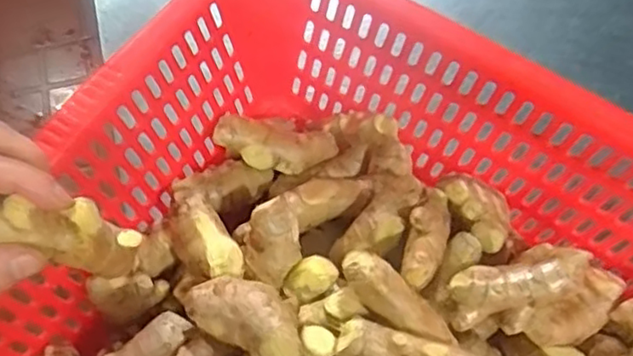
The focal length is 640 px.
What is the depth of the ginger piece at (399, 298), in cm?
35.2
